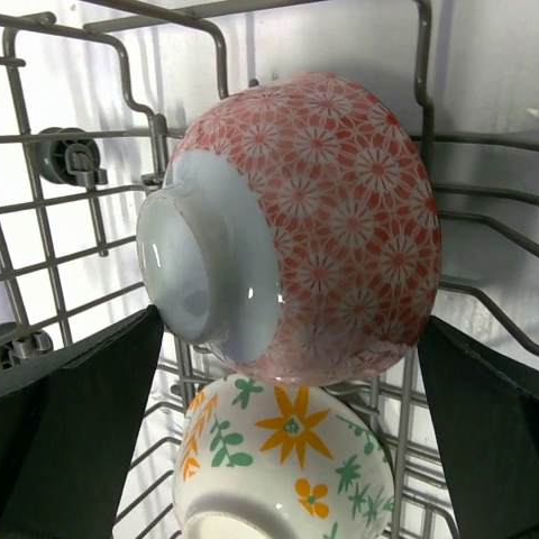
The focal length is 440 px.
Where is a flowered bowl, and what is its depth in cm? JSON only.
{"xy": [276, 463], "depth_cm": 18.7}
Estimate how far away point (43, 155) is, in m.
0.22
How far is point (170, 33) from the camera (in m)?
0.21
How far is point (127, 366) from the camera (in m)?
0.12
